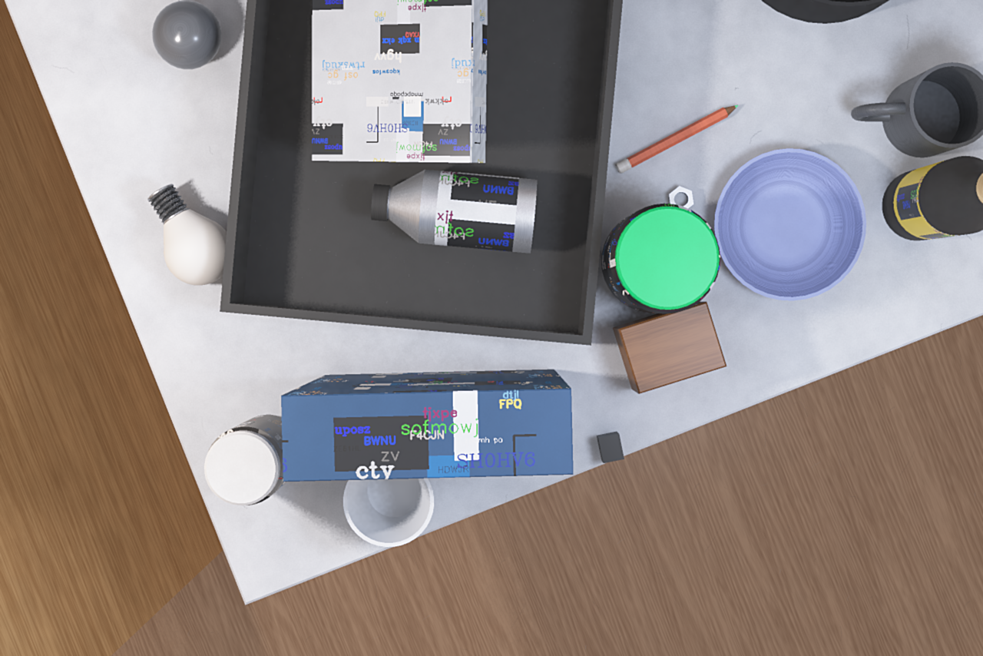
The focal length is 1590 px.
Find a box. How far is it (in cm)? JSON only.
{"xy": [428, 425], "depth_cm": 106.5}
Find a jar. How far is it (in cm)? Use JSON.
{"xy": [246, 462], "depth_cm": 120.3}
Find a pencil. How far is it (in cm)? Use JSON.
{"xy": [674, 139], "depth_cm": 134.2}
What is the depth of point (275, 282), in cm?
135.0
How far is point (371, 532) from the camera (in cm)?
129.6
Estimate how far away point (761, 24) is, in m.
1.349
